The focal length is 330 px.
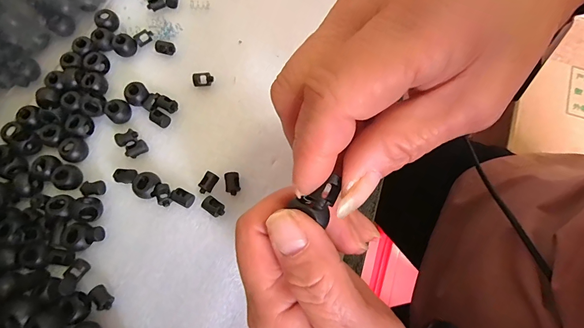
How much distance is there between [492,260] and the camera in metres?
0.28

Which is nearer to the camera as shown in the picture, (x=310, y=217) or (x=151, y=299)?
(x=310, y=217)

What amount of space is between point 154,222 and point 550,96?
0.60 metres

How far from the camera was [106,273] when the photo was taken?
0.21 metres

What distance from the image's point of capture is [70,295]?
19.5 centimetres

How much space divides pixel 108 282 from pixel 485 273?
0.943 ft

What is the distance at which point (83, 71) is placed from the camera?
0.824 ft

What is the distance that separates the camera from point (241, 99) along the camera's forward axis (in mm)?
247

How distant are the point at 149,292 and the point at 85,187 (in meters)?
0.08

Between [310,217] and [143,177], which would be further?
[143,177]

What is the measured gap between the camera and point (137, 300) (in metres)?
0.20

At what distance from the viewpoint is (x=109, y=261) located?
21.1 centimetres

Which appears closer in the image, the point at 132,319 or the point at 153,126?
the point at 132,319

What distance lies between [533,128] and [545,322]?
364 mm

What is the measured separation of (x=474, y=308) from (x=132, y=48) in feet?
1.14

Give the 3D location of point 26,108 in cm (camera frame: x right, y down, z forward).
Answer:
(-19.1, -4.0, 24.0)

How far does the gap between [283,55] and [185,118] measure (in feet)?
0.28

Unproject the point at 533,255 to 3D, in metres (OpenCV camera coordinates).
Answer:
(0.183, 0.070, 0.254)

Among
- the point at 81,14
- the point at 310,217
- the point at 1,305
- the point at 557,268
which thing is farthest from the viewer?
the point at 81,14

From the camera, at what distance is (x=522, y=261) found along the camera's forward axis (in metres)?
0.26

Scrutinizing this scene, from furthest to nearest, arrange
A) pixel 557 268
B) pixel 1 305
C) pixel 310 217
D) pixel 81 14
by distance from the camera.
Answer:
pixel 81 14 → pixel 557 268 → pixel 1 305 → pixel 310 217

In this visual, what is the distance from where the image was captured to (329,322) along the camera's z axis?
121 millimetres

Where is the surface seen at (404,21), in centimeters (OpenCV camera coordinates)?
(3.1, -3.9, 9.2)
